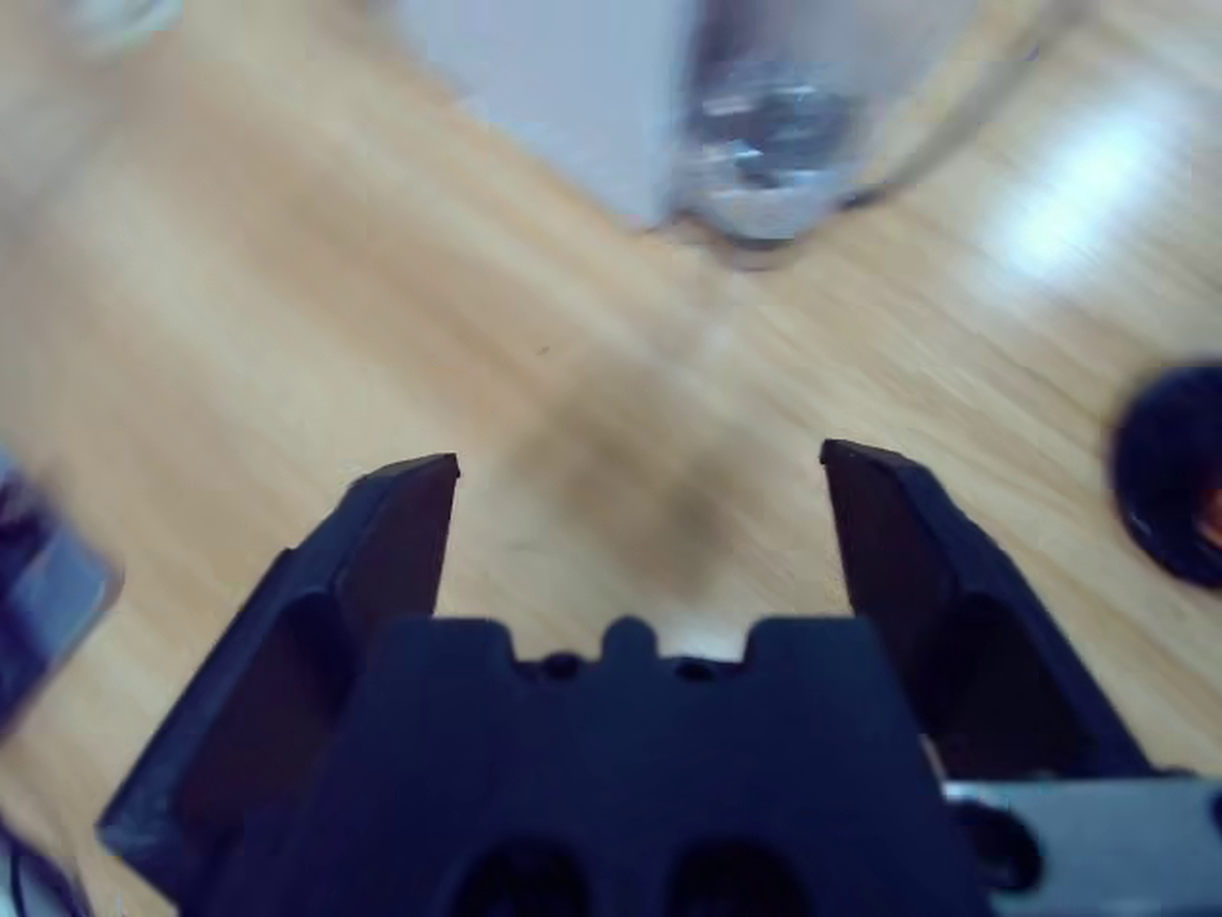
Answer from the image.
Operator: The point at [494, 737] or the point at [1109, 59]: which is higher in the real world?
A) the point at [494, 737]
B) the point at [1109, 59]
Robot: A
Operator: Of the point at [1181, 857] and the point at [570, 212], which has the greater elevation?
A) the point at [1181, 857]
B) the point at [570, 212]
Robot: A
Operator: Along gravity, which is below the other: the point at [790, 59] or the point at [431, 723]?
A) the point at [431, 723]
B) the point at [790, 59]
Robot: B
